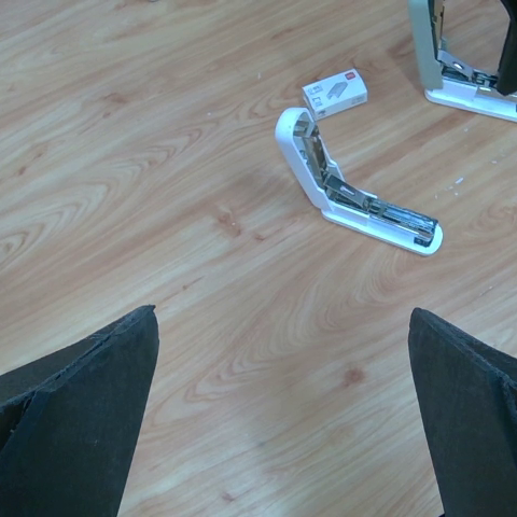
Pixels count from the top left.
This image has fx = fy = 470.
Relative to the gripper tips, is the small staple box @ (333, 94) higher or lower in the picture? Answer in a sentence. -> The small staple box @ (333, 94) is higher in the picture.
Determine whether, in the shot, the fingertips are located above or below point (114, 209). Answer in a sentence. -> In the shot, the fingertips are below point (114, 209).
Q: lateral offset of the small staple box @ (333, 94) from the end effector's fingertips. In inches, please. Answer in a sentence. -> In the left-right direction, the small staple box @ (333, 94) is displaced from the claw by 1.7 inches right.
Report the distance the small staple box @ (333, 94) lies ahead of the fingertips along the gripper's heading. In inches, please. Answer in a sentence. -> The fingertips would come level with the small staple box @ (333, 94) after a forward move of 12.4 inches.
